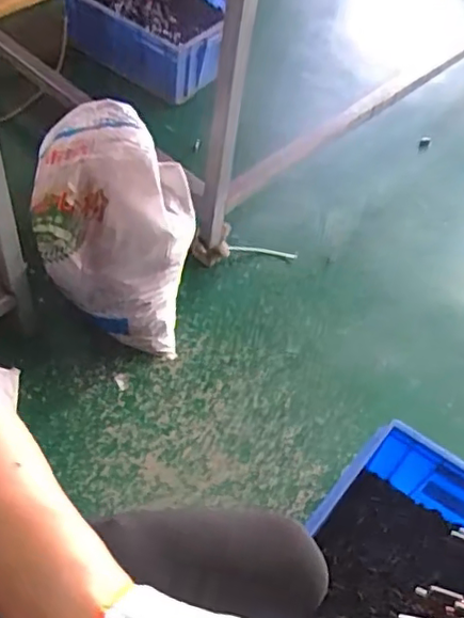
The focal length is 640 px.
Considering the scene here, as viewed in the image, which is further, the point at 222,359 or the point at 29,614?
the point at 222,359

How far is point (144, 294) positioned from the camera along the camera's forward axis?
1.394 meters

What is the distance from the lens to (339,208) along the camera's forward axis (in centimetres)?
181.2

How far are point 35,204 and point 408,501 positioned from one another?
981mm

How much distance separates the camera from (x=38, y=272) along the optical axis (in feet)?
5.134

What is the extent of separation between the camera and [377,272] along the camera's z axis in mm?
1658

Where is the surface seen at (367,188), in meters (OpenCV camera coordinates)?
(0.352, -0.301, 1.851)

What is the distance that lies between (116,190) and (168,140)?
27.15 inches

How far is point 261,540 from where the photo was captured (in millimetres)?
638

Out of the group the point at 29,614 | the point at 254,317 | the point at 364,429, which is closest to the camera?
the point at 29,614

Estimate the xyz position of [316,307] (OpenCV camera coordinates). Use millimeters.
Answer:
(192, 7, 1546)

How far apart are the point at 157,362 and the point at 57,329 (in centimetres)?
28.7

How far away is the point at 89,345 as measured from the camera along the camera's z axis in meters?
1.482

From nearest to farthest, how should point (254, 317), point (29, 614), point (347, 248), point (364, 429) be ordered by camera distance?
point (29, 614) < point (364, 429) < point (254, 317) < point (347, 248)

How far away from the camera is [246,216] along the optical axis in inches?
69.90

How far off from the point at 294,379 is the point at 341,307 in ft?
0.751

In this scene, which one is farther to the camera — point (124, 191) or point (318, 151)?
point (318, 151)

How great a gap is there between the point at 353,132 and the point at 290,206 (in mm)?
267

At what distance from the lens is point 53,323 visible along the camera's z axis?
1546 mm

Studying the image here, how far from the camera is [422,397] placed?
56.33 inches

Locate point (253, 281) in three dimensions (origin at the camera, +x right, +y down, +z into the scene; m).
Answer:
(0.048, -0.058, 1.606)

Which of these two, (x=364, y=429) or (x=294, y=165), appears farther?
(x=294, y=165)

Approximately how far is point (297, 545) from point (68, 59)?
201.6 cm
